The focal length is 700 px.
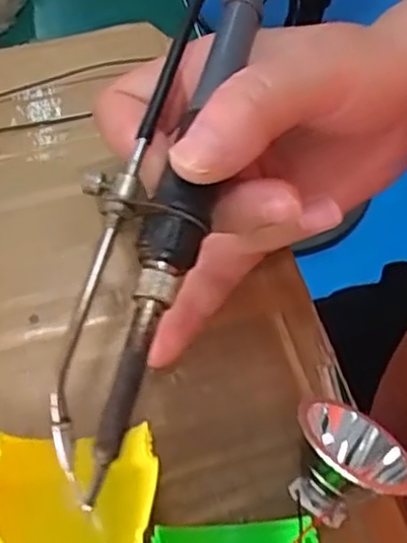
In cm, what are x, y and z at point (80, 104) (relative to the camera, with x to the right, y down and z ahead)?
(-5.9, -8.0, 32.9)

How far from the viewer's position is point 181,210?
0.689 ft

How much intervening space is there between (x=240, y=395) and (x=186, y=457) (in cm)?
2.9

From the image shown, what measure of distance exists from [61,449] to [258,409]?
3.69 inches

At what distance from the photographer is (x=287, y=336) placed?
284 mm

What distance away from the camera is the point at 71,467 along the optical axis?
193mm

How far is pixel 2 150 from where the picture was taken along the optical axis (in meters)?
0.32

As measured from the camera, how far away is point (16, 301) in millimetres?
283

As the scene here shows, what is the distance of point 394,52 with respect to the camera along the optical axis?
0.26m

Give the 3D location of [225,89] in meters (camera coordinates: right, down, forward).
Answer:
(0.007, -0.057, 0.212)

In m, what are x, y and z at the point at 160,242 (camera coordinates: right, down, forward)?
(-0.012, -0.009, 0.207)

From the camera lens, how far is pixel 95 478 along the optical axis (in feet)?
0.63

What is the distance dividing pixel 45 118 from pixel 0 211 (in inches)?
2.03

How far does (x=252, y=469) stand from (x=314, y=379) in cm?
4.2

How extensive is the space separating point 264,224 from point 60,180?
12.0cm

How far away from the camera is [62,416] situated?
19.4 cm

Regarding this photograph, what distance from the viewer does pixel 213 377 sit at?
27.2 cm
